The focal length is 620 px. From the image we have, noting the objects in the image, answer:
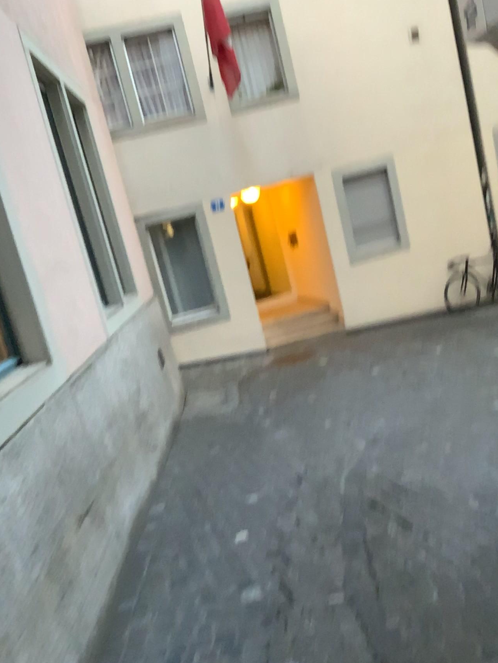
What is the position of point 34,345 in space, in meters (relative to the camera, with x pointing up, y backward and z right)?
(-0.07, -3.23, -1.11)

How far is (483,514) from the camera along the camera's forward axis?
3433 mm

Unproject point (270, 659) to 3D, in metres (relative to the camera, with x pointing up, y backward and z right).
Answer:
(-1.34, -2.54, 0.09)

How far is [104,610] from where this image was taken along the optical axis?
312 centimetres

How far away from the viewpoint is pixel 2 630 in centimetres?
207

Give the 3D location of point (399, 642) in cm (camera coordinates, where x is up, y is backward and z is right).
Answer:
(-124, -247, 60)

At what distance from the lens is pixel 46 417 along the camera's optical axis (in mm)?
2956

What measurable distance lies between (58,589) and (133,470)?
2.00 m

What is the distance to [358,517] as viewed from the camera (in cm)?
382

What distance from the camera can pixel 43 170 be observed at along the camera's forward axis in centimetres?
416

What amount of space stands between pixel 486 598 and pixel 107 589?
1869mm

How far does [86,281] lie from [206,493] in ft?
6.14

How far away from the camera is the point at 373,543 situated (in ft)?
11.2

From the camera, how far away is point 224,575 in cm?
340

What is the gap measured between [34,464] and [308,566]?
1.55 meters

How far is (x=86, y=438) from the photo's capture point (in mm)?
3574

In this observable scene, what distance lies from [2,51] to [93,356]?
190 centimetres
